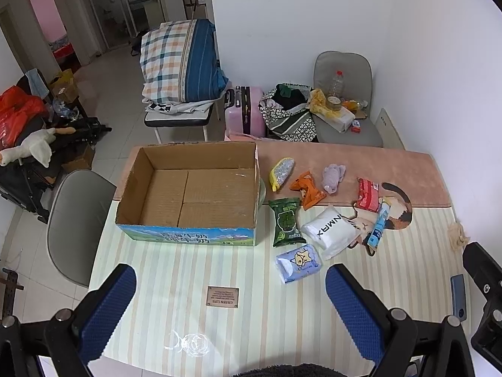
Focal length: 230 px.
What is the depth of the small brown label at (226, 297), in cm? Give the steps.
Physical size ≈ 7.6 cm
Edge pixels: (206, 296), (239, 298)
Size in the image = √((239 − 206)² + (298 − 296)²) = 33 px
Distance = focal length × physical size ÷ size in the image = 230 × 7.6 ÷ 33 = 53.0 cm
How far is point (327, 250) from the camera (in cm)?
49.2
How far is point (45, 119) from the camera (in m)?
1.471
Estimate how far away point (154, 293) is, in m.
0.514
